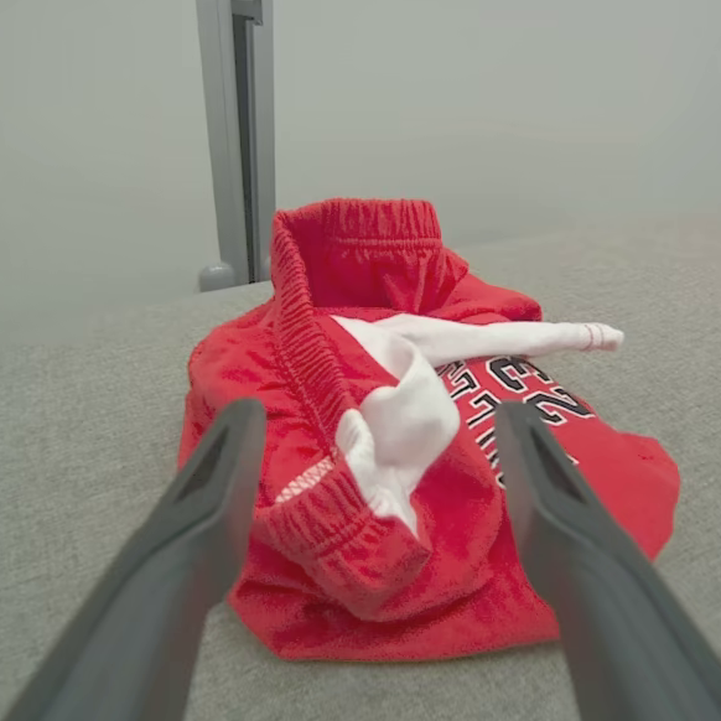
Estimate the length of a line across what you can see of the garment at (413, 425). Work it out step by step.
Physical size ≈ 14.9 cm
Endpoints: (331, 201), (495, 648)
Size in the image = √((495 - 331)² + (648 - 201)²) = 476 px
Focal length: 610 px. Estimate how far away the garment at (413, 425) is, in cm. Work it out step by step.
Distance from the camera = focal length · physical size / size in the image = 610 · 14.9 / 476 = 19.1 cm
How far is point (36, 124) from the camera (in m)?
0.493
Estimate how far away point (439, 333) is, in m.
0.204
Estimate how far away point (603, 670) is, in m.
0.062
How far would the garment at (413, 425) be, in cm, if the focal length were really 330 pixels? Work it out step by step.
Distance from the camera = focal length · physical size / size in the image = 330 · 14.9 / 476 = 10.3 cm
